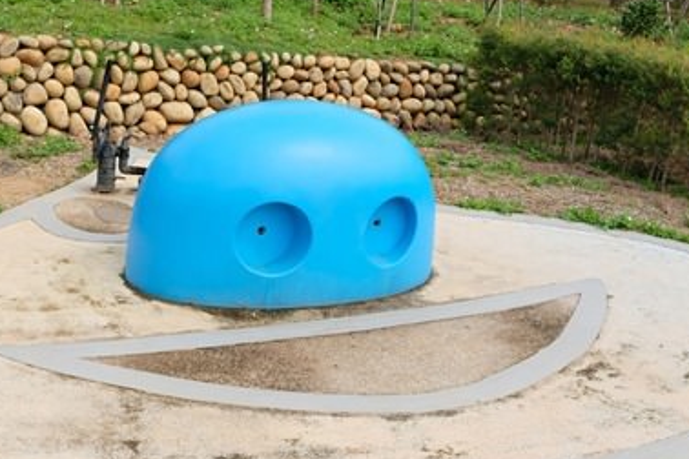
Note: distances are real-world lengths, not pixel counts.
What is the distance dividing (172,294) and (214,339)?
62 centimetres

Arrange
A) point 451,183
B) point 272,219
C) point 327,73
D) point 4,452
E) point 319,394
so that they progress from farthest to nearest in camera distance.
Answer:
point 327,73 → point 451,183 → point 272,219 → point 319,394 → point 4,452

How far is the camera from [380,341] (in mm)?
5438

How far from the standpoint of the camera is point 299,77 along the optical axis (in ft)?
41.0

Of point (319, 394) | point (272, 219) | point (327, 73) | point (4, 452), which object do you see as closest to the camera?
point (4, 452)

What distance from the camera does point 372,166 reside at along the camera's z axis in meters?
5.82

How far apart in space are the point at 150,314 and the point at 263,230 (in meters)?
0.86

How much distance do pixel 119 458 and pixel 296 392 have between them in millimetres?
1073

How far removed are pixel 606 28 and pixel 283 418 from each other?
60.6ft

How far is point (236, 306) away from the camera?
569cm

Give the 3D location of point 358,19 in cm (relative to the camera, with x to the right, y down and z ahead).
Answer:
(27, -418, 1810)

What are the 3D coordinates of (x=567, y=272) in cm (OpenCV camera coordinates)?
(164, 31, 700)

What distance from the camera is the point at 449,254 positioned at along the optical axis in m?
7.22

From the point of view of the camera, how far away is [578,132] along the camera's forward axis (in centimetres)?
1204

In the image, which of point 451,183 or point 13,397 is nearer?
point 13,397

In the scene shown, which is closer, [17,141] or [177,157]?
[177,157]

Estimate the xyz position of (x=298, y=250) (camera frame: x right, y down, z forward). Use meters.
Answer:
(-0.29, 0.13, 5.74)

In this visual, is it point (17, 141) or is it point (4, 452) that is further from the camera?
point (17, 141)

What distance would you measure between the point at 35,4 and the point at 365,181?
9953 mm

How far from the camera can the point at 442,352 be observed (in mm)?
5348

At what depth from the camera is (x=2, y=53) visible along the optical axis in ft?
32.9

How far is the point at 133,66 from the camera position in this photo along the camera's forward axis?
35.8ft

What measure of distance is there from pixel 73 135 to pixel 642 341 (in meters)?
7.12
